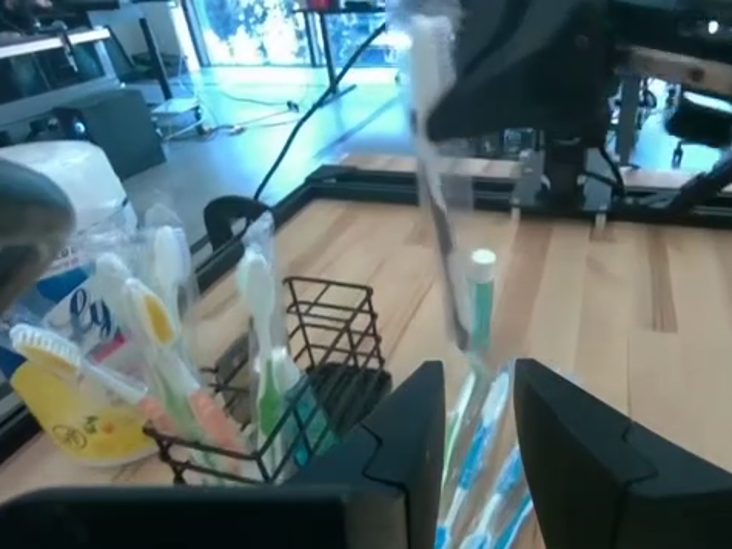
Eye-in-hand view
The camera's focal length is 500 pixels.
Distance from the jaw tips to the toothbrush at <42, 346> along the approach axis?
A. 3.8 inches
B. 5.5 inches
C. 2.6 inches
A. 3.8 inches
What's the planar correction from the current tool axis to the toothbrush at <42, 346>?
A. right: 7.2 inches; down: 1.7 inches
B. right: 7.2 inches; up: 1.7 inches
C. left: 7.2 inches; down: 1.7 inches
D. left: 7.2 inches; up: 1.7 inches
C. left: 7.2 inches; down: 1.7 inches
